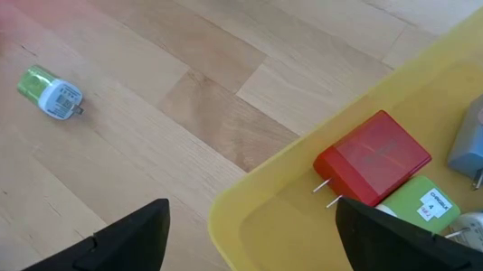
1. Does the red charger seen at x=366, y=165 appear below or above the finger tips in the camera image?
The red charger seen at x=366, y=165 appears above the finger tips in the camera image.
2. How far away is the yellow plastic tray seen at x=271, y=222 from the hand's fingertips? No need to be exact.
My estimate: 10 cm.
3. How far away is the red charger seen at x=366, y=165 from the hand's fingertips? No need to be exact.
My estimate: 11 cm.
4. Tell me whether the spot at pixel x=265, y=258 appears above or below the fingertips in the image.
The spot at pixel x=265, y=258 appears below the fingertips in the image.
